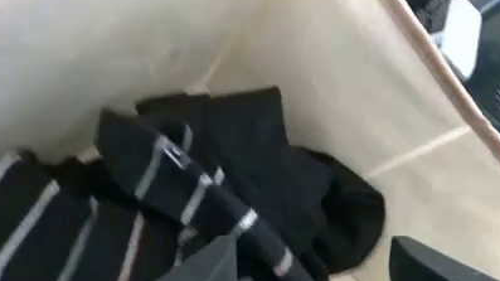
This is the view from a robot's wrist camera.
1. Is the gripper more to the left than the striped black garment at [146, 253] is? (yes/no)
No.
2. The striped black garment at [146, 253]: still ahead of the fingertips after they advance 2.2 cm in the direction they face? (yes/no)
Yes.
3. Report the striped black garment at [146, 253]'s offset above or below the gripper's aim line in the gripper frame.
Down 2.7 cm.
